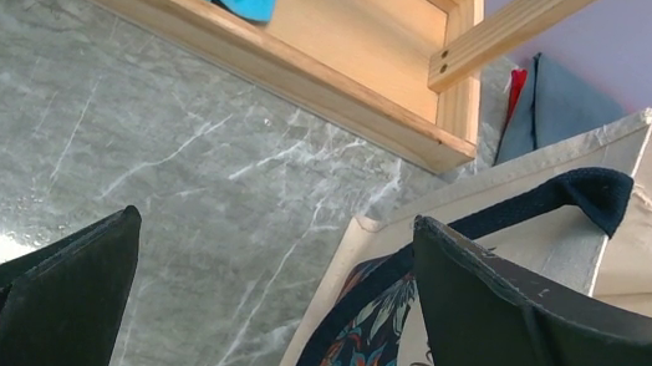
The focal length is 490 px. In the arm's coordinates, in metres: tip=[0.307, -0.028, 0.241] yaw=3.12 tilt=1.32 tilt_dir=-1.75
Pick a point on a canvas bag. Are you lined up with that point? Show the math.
Canvas bag: at (609, 269)
Going straight down, the gripper lands at: (118, 301)
Offset right in the picture: about 0.260 m
Offset up in the picture: about 0.019 m
Picture right, in the arm's axes = (cos(yaw), sin(yaw)) = (cos(3.12), sin(3.12)) = (-1.000, 0.022)
Picture up, in the arm's axes = (-sin(yaw), cos(yaw)) = (-0.022, -1.000)
Move = offset right * picture right + offset up * picture up = 0.260 * (-1.000, 0.022) + 0.019 * (-0.022, -1.000) = (-0.260, -0.013) m
Target = tip + move = (0.307, -0.028) + (-0.260, -0.013) = (0.047, -0.041) m
Distance to move = sqrt((-0.260)^2 + (-0.013)^2) = 0.260 m
Lined up (within 0.02 m)? 0.260 >= 0.02, so no
